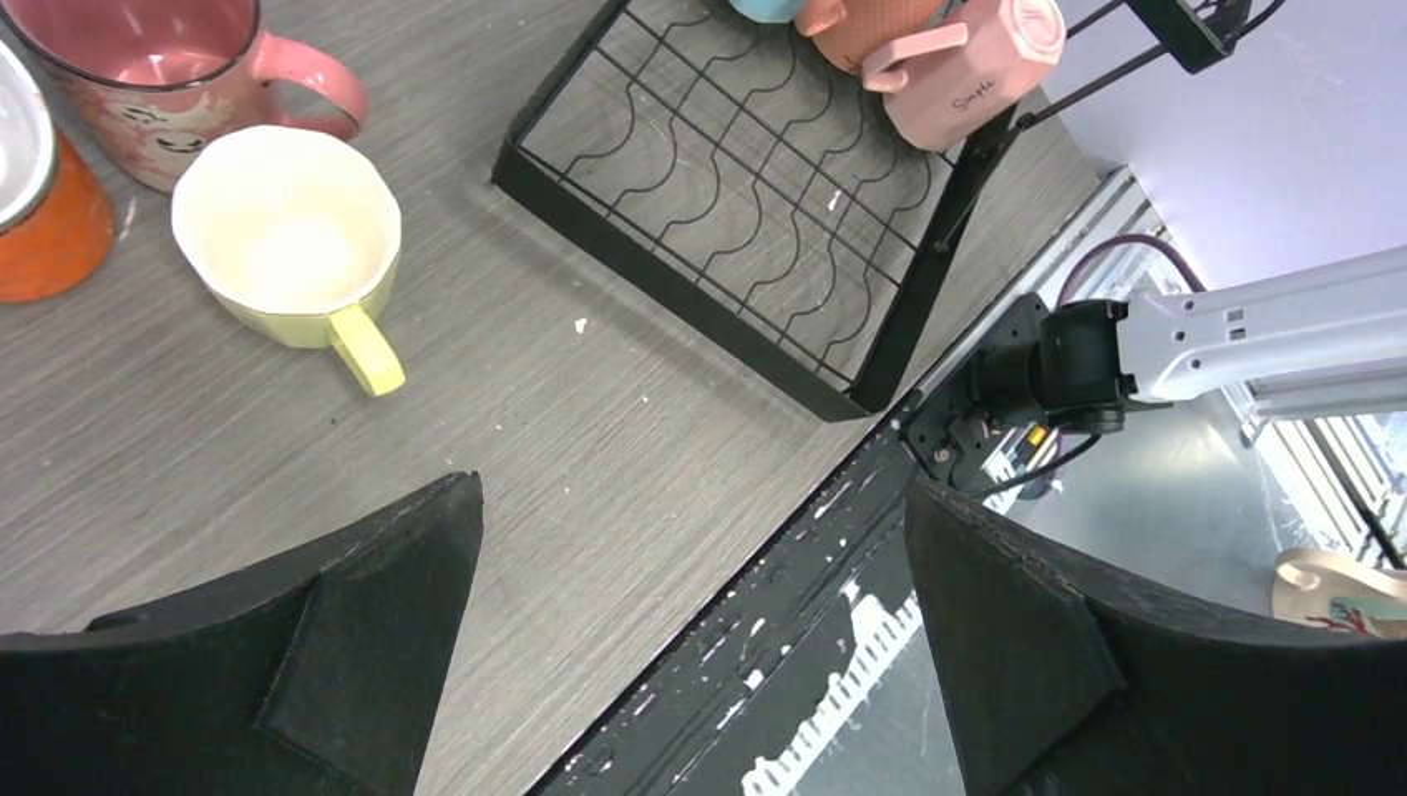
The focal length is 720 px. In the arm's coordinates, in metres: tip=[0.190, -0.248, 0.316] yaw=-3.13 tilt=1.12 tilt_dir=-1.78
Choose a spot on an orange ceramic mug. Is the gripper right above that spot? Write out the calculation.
Orange ceramic mug: at (65, 249)
Where the gripper would land: (485, 525)
Gap right in the picture ≈ -0.198 m
Gap up in the picture ≈ 0.118 m
Picture right, in the arm's axes = (cos(yaw), sin(yaw)) = (cos(-3.13), sin(-3.13)) = (-1.000, -0.012)
Picture up, in the arm's axes = (-sin(yaw), cos(yaw)) = (0.012, -1.000)
Move = gap right × picture right + gap up × picture up = -0.198 × (-1.000, -0.012) + 0.118 × (0.012, -1.000) = (0.199, -0.116) m
Goal = tip + move = (0.190, -0.248) + (0.199, -0.116) = (0.389, -0.364) m
Length of the move = √(0.199² + (-0.116)²) = 0.230 m
Lined up (within 0.02 m)? 0.230 ≥ 0.02, so no
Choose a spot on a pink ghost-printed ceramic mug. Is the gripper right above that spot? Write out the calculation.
Pink ghost-printed ceramic mug: at (163, 67)
Where the gripper would land: (485, 525)
Gap right in the picture ≈ -0.181 m
Gap up in the picture ≈ 0.232 m
Picture right, in the arm's axes = (cos(yaw), sin(yaw)) = (cos(-3.13), sin(-3.13)) = (-1.000, -0.012)
Picture up, in the arm's axes = (-sin(yaw), cos(yaw)) = (0.012, -1.000)
Move = gap right × picture right + gap up × picture up = -0.181 × (-1.000, -0.012) + 0.232 × (0.012, -1.000) = (0.184, -0.230) m
Goal = tip + move = (0.190, -0.248) + (0.184, -0.230) = (0.374, -0.478) m
Length of the move = √(0.184² + (-0.230)²) = 0.295 m
Lined up (within 0.02 m)? 0.295 ≥ 0.02, so no
